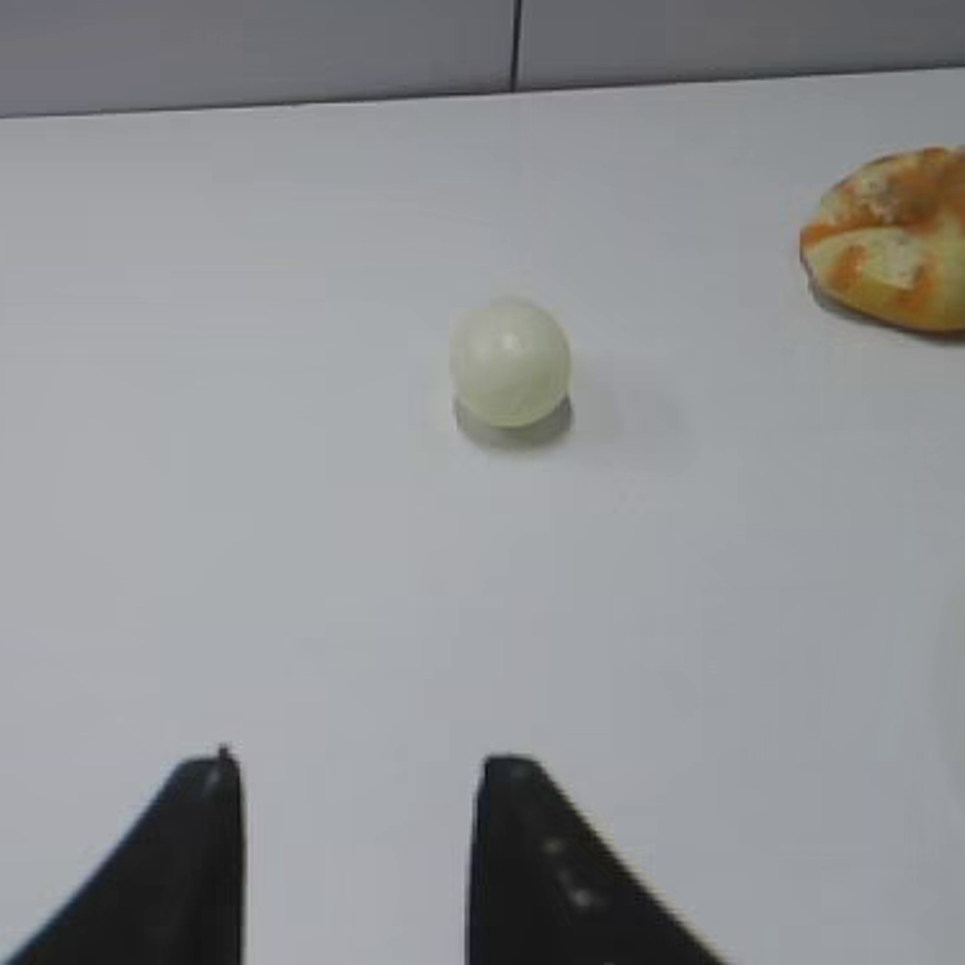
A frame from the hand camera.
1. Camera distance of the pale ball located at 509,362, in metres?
0.440
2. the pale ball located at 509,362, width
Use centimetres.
4.2
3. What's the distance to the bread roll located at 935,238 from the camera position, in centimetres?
47.4
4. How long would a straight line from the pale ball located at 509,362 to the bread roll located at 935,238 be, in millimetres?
173
